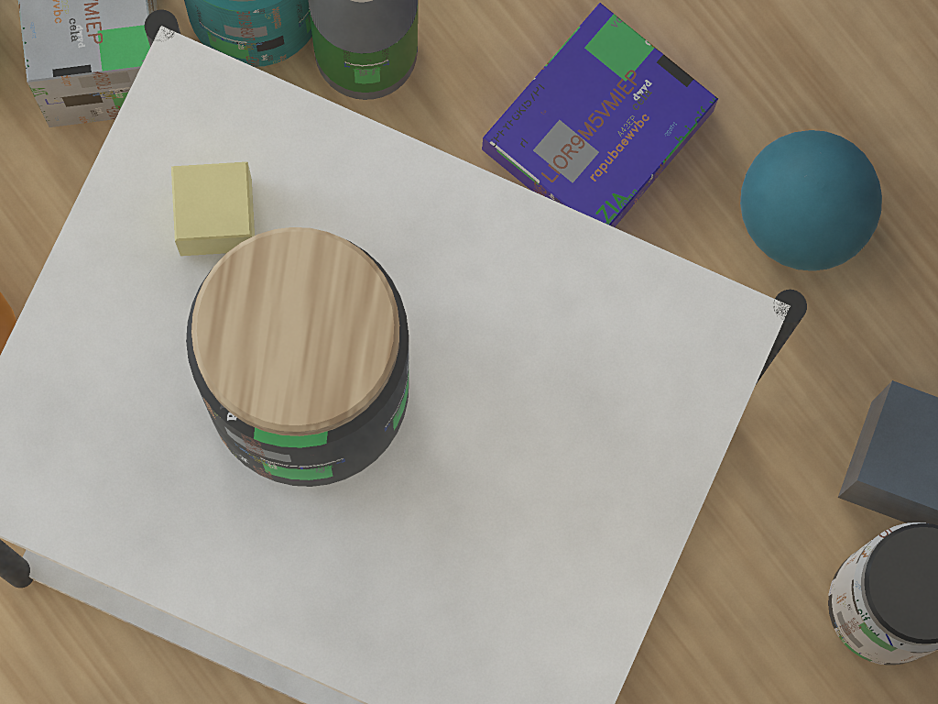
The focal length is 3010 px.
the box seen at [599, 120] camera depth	1.54 meters
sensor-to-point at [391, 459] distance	1.24 meters
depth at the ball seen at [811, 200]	1.49 meters
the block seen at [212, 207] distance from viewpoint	1.22 meters
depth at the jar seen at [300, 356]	1.11 meters
